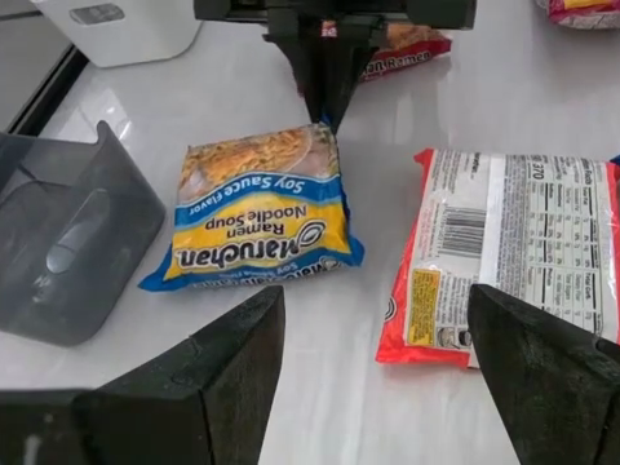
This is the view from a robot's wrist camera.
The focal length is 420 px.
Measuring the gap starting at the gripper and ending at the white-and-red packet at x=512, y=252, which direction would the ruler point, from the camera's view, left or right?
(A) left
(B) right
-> B
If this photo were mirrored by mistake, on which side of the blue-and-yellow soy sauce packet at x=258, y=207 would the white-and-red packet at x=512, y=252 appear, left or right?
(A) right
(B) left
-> B
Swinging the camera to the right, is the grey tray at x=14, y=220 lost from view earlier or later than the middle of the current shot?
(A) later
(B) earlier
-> B
